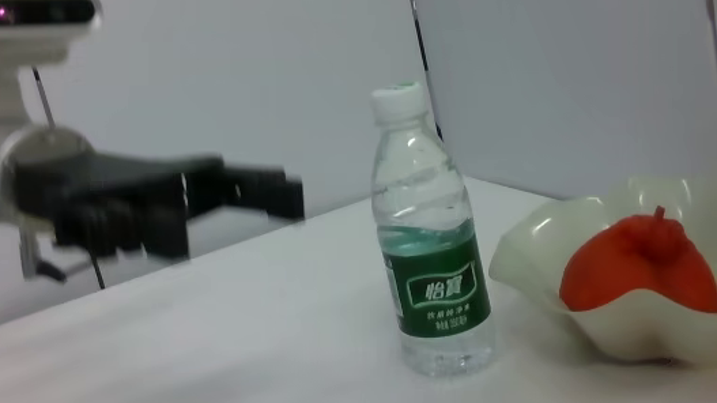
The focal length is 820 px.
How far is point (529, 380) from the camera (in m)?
0.479
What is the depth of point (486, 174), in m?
0.886
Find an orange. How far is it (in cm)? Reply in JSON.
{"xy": [633, 267], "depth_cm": 46.1}
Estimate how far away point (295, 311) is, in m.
0.656
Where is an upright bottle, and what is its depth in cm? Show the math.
Location: (437, 248)
Opposite edges: (397, 86), (455, 374)
Size in the image = √((455 − 397)² + (374 − 86)²) = 294 px
Real size ≈ 17.7 cm
Distance = focal length × real size ÷ size in the image = 820 × 17.7 ÷ 294 = 49.4 cm
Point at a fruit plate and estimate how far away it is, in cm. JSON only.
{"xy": [544, 253], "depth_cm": 56.5}
